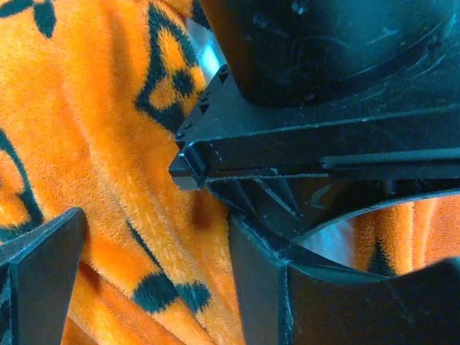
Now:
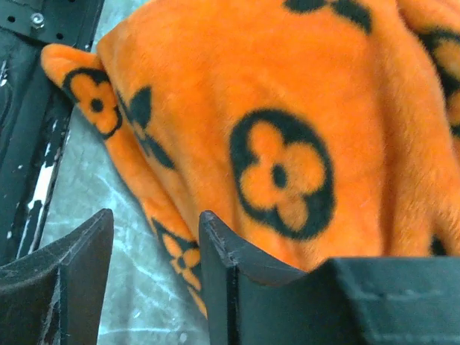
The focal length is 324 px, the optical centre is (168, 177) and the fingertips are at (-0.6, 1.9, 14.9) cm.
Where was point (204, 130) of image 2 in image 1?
out of view
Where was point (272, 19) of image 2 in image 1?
out of view
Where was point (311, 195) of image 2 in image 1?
[21, 193]
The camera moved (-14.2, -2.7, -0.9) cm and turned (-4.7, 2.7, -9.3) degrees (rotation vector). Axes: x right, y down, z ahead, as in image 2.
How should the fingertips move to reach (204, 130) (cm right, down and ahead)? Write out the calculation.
Same point in image 1: out of view, so can't triangulate
Depth ≈ 16.2 cm
Right of the camera = (x - centre x) · depth / focal length = (204 - 168) · 16.2 / 324 = 1.8 cm
Down from the camera = (y - centre y) · depth / focal length = (130 - 177) · 16.2 / 324 = -2.4 cm
Offset = (right, down, depth) - fingertips = (1.8, -2.4, 16.2) - (-0.6, 1.9, 14.9) = (2.4, -4.3, 1.3) cm
Would closing now pinch that exact spot? no
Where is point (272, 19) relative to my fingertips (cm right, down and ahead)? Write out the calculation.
Same point in image 1: out of view, so can't triangulate
Depth ≈ 15.8 cm
Right of the camera = (x - centre x) · depth / focal length = (272 - 168) · 15.8 / 324 = 5.1 cm
Down from the camera = (y - centre y) · depth / focal length = (19 - 177) · 15.8 / 324 = -7.7 cm
Offset = (right, down, depth) - fingertips = (5.1, -7.7, 15.8) - (-0.6, 1.9, 14.9) = (5.7, -9.6, 0.9) cm
Would closing now pinch that exact spot? no
